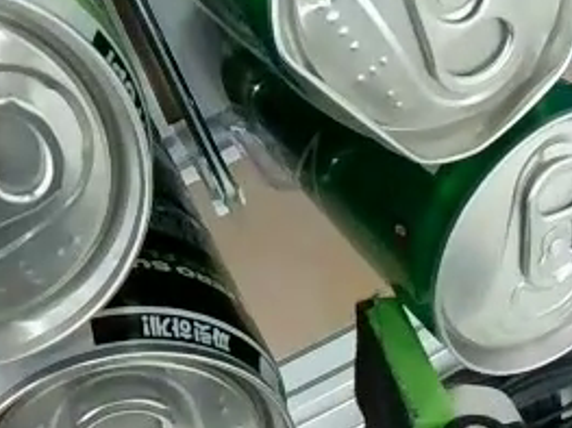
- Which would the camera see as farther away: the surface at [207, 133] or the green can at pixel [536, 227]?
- the surface at [207, 133]
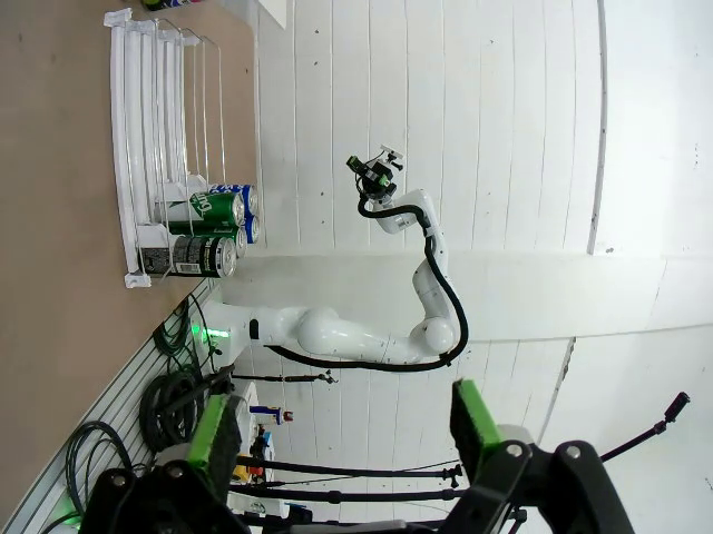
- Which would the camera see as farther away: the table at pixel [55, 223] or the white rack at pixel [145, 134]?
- the white rack
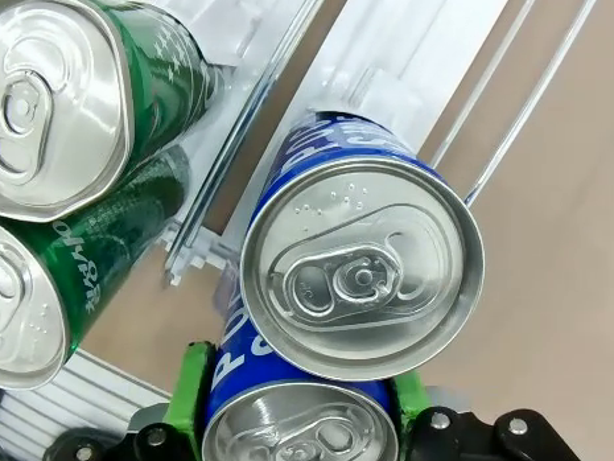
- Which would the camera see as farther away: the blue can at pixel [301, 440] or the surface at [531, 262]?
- the surface at [531, 262]
